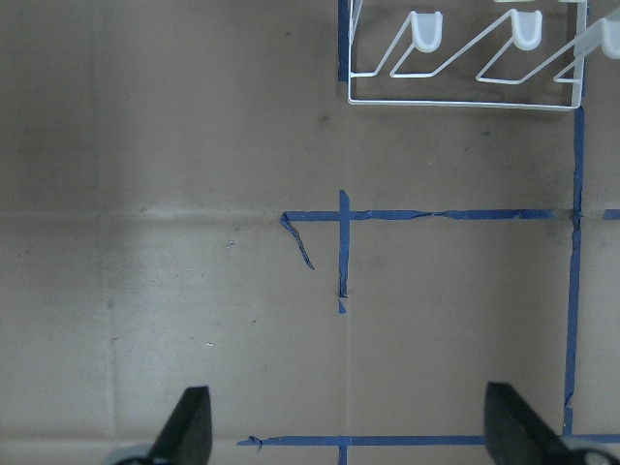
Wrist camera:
Guess how far pixel [413, 333] is from the lens. [mm] Number only.
Answer: 469
Let me know the depth of pixel [523, 220]. [mm] Number only.
Answer: 459
How far off is pixel [218, 354] from pixel [70, 248]? [mm] Number only.
Answer: 188
How far does pixel [70, 248] lie from the point of view of this shot? [mm] Number only.
Answer: 463
Now find how far pixel [257, 243] is from pixel [140, 332]. [mm] Number only.
Answer: 154
